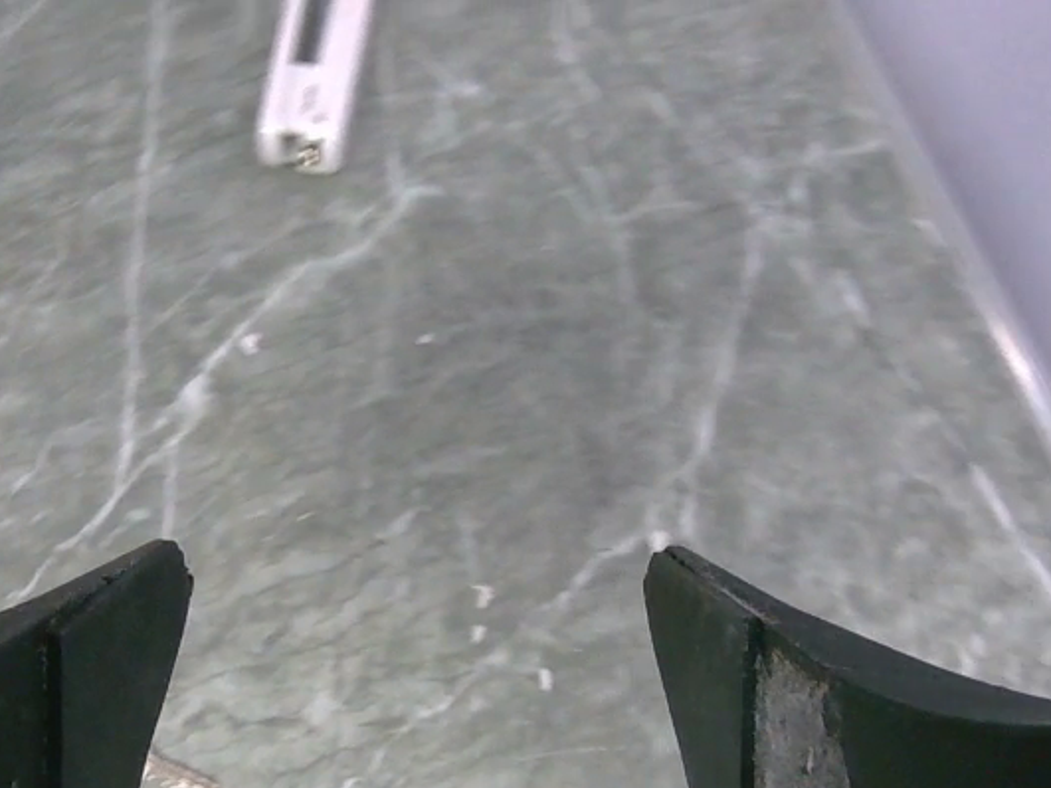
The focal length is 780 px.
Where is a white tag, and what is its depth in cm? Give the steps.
Position in the image: (319, 46)
Edge pixels: (269, 71), (355, 89)
Apparent size = sqrt((355 - 269)^2 + (89 - 71)^2) = 88 px
Actual size ≈ 3.9 cm
Distance = focal length * actual size / apparent size = 780 * 3.9 / 88 = 34.6 cm
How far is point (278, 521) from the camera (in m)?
0.317
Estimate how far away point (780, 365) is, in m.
0.358
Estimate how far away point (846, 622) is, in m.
0.325
